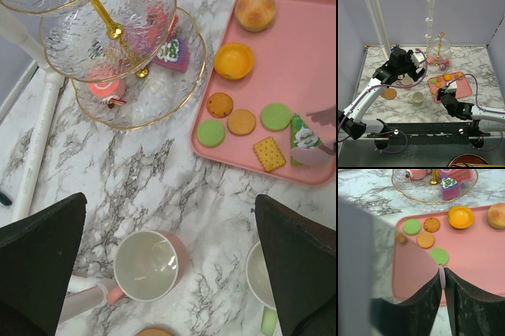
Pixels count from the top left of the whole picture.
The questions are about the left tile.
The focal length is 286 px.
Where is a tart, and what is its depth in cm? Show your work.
Location: (233, 59)
Edges: (214, 61), (254, 61)
Span in pixels = 254 - 214 = 40 px
Actual span ~ 6.2 cm
Distance = focal length * actual span / span in pixels = 286 * 6.2 / 40 = 44.3 cm
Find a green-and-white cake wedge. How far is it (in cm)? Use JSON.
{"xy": [302, 136], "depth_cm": 39.5}
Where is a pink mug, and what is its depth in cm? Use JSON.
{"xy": [148, 265], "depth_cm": 41.3}
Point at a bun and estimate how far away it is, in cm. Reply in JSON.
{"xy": [254, 9], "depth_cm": 44.6}
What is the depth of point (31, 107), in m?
0.551
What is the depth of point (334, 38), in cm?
44.6
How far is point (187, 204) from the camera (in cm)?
44.6
